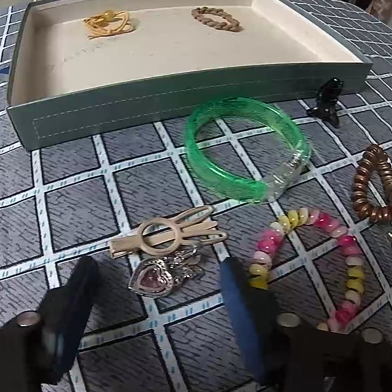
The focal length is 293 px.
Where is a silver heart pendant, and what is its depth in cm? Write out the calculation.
Position in the image: (155, 276)
Edge pixels: (128, 286), (198, 265)
Size in the image = sqrt((198 - 128)^2 + (286 - 265)^2) = 73 px
Actual size: about 3.2 cm
Distance = focal length * actual size / size in the image = 293 * 3.2 / 73 = 12.8 cm
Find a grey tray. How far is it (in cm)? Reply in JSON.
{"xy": [183, 100], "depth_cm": 17.3}
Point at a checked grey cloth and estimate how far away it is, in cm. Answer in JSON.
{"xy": [13, 223], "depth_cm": 14.0}
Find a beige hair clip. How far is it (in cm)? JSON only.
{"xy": [165, 236], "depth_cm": 13.4}
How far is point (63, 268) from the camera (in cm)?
12.7
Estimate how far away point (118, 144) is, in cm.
17.1
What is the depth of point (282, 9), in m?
0.280
